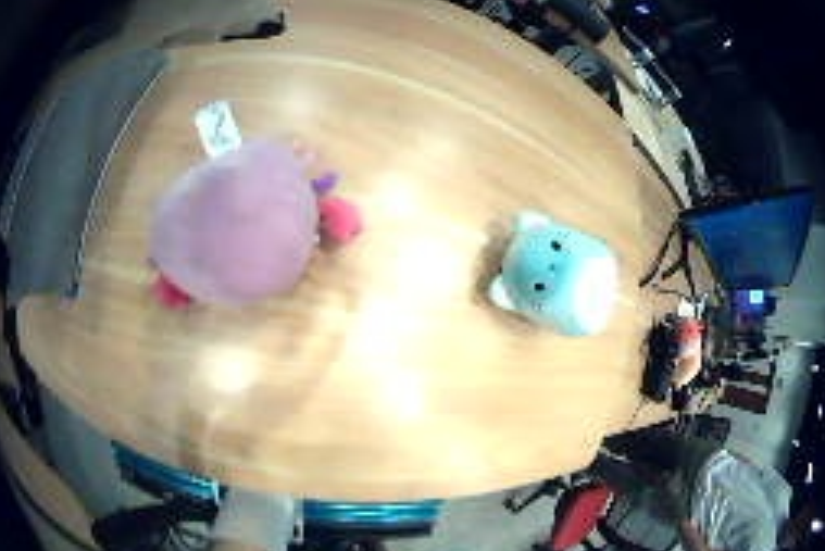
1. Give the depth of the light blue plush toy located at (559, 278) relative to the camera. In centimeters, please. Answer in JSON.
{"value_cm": 18.6}
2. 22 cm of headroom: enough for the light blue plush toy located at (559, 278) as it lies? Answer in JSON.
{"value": true}
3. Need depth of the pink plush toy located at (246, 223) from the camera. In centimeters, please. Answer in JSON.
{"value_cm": 11.8}
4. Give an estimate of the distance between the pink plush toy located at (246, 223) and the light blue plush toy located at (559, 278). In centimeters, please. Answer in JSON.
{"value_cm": 22.7}
